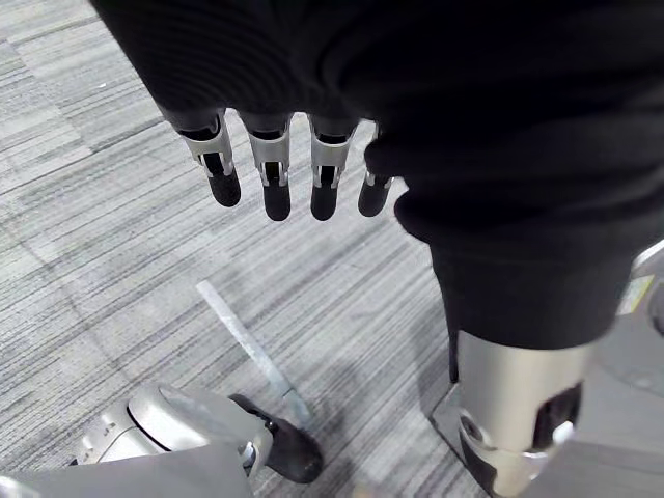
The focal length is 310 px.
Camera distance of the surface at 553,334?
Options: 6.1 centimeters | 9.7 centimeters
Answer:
6.1 centimeters
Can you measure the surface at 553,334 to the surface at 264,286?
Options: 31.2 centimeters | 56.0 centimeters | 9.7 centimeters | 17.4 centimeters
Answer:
56.0 centimeters
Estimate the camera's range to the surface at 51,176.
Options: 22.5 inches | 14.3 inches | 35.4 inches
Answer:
22.5 inches
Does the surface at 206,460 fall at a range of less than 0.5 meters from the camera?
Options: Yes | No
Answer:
Yes
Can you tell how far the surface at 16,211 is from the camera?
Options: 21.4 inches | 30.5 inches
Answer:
21.4 inches
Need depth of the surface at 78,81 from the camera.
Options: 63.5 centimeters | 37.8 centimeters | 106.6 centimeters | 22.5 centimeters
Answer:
63.5 centimeters
